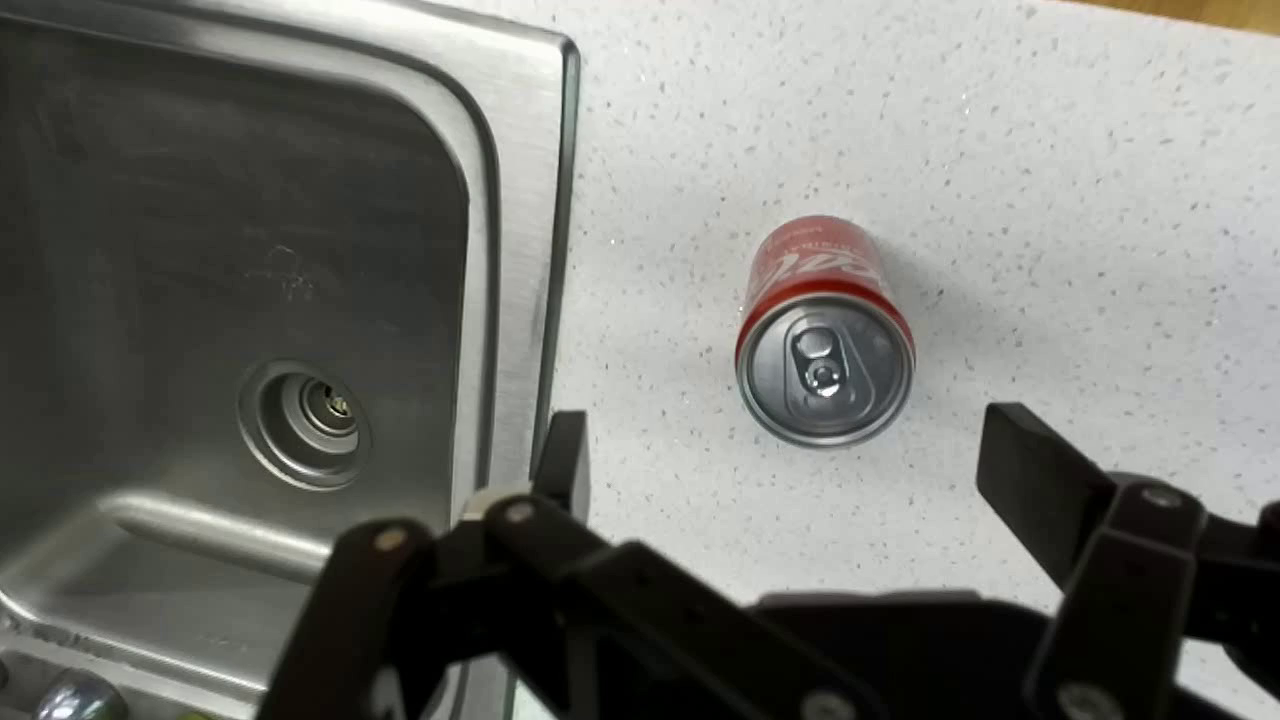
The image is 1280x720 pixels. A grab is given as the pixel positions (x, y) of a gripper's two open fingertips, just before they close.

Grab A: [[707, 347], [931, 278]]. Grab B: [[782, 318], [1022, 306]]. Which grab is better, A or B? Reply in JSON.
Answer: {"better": "A", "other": "finger_hits_object"}

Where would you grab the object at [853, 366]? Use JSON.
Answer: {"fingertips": [[710, 343], [937, 326]]}

